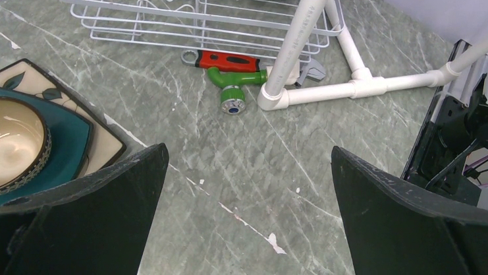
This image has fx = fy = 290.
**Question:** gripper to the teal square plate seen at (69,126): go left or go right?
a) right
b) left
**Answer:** b) left

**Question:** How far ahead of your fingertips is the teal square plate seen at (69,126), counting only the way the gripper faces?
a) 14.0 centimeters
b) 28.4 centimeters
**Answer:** a) 14.0 centimeters

